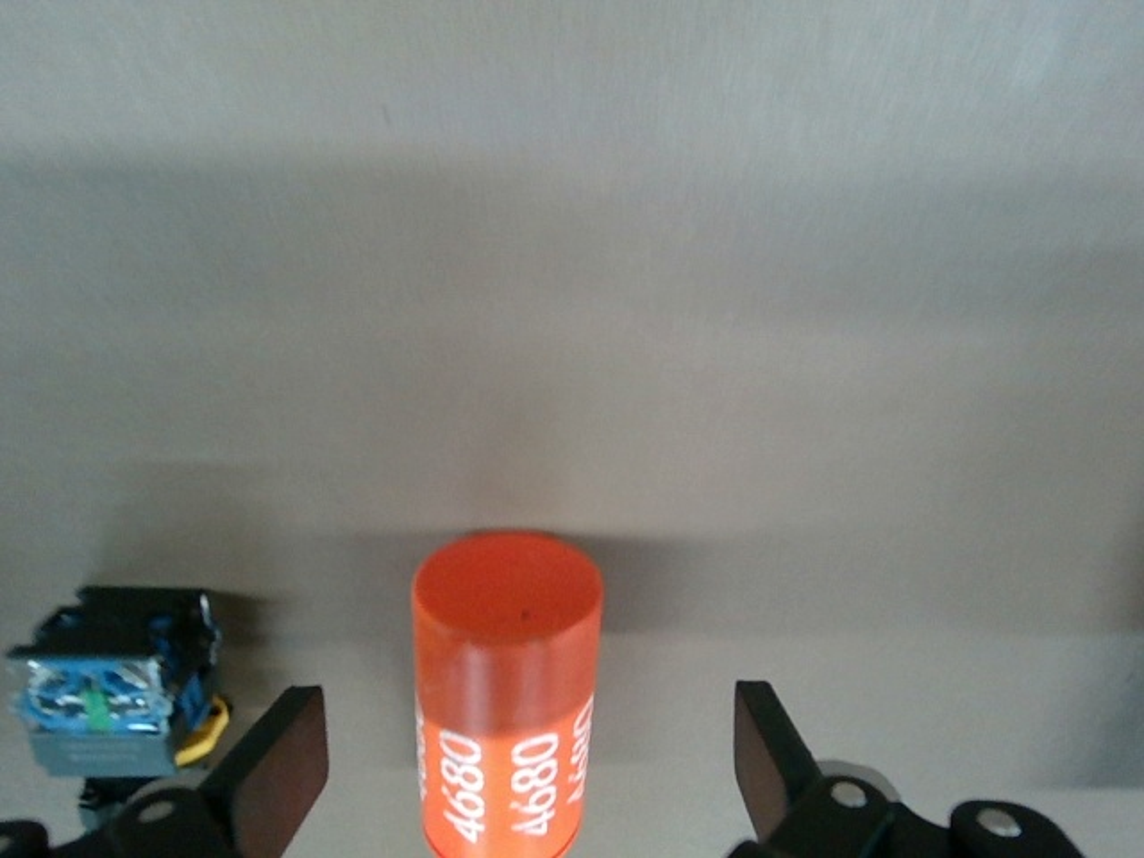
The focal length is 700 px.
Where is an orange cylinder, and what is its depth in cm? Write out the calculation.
Position in the image: (506, 603)
Opposite edges: (417, 695), (592, 695)
Span in pixels = 592 - 417 = 175 px
Real span ≈ 4.2 cm
Distance from the camera = focal length × real span / span in pixels = 700 × 4.2 / 175 = 16.8 cm
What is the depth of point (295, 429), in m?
0.172
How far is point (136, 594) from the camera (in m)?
0.185
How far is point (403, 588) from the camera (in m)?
0.194
